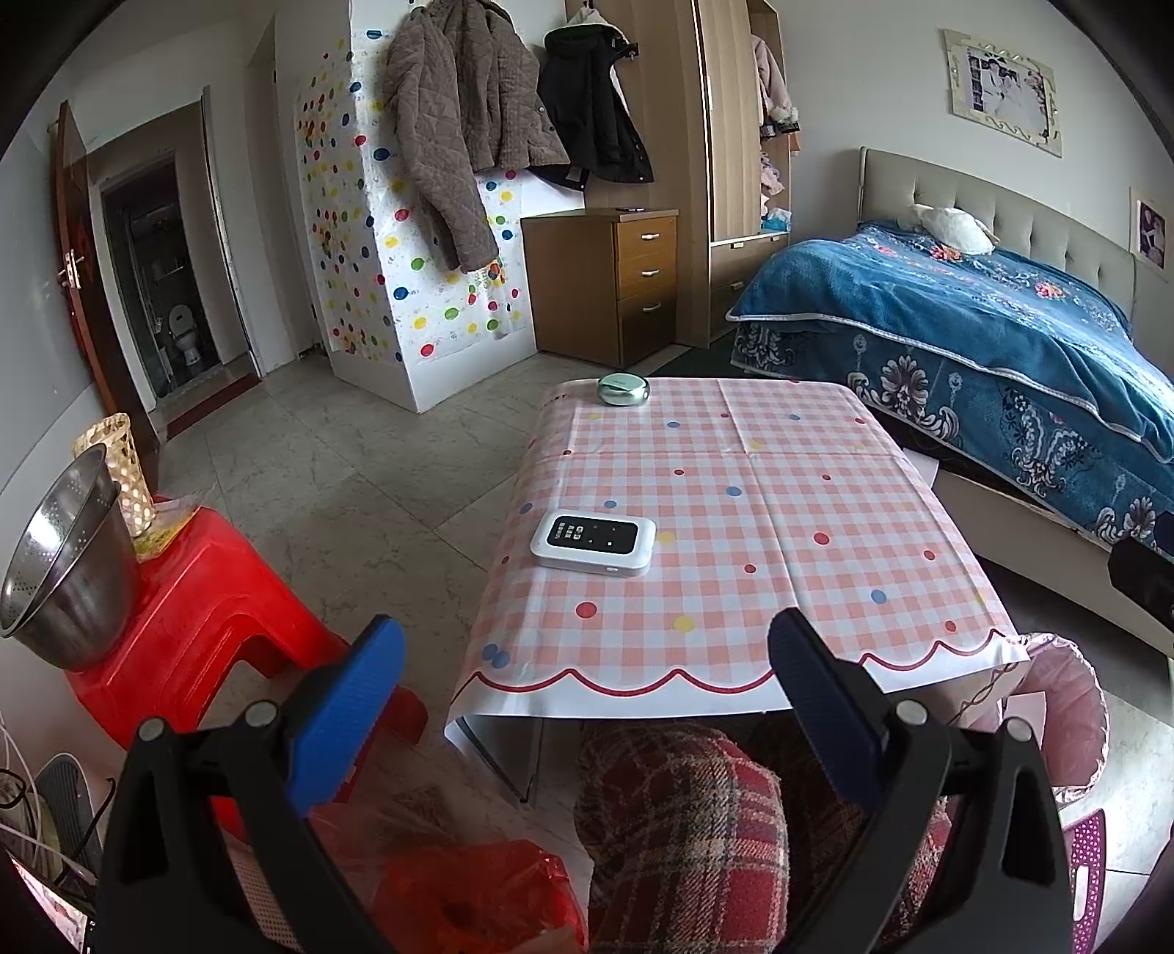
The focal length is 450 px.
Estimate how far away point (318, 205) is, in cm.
124.9
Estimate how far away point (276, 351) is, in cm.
231.8
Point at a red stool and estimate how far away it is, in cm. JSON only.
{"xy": [205, 616], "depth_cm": 31.6}
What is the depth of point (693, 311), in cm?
171.0
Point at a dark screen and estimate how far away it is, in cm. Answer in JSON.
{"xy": [593, 541], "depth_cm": 35.6}
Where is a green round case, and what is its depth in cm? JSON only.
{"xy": [622, 388], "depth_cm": 56.0}
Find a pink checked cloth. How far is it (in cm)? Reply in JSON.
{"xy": [771, 514], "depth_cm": 39.1}
